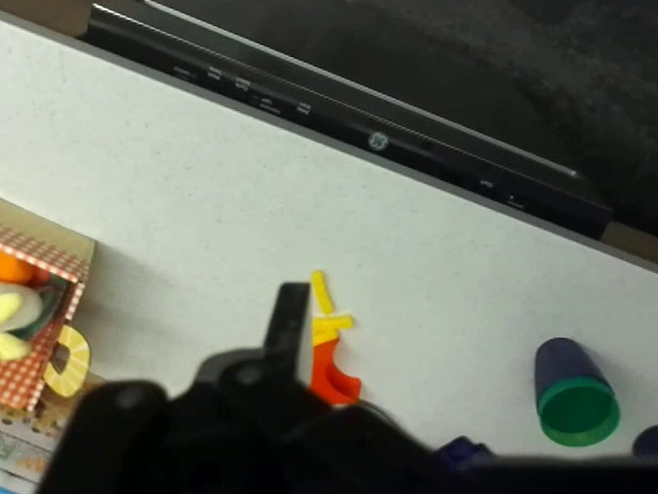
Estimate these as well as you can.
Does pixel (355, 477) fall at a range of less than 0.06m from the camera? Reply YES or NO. NO
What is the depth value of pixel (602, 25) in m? 1.477
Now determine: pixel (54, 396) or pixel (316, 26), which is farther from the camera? pixel (316, 26)
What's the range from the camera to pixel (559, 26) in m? 1.481
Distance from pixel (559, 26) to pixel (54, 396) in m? 1.263
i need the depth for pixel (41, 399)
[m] 0.766
